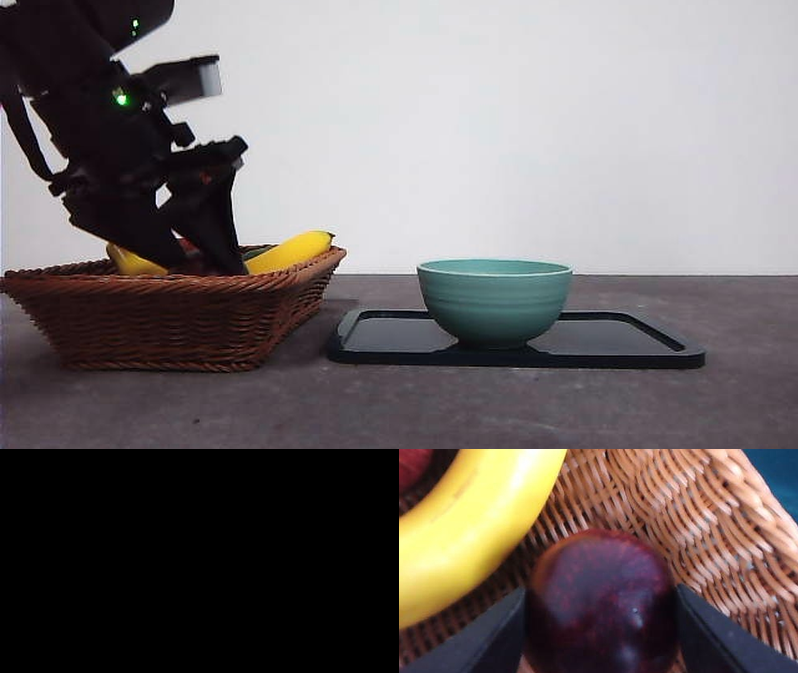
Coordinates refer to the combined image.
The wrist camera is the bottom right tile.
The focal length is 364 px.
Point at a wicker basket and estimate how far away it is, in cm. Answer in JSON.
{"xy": [700, 493], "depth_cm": 15.3}
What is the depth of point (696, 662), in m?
0.102
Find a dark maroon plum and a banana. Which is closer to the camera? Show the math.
Dark maroon plum: at (600, 613), depth ≈ 10.8 cm
Banana: at (492, 469), depth ≈ 14.6 cm
Compare the depths: 10.8 < 14.6
Closer to the camera: dark maroon plum
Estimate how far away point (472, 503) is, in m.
0.142
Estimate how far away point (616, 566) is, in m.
0.117
